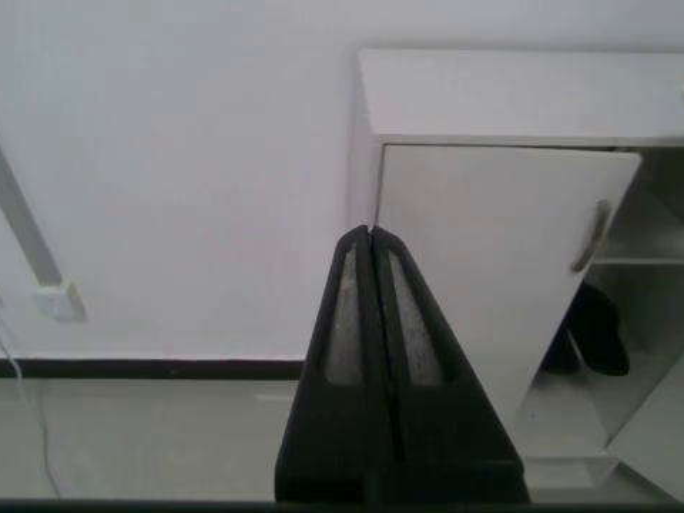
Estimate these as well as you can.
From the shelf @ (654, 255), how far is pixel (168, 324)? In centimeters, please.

89.2 cm.

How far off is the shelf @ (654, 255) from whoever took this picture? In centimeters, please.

65.0 cm.

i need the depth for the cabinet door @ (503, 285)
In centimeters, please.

54.3 cm.

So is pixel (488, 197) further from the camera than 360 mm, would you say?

Yep.

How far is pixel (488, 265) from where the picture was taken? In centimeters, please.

52.2 cm.

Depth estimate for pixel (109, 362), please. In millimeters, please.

1060 mm.

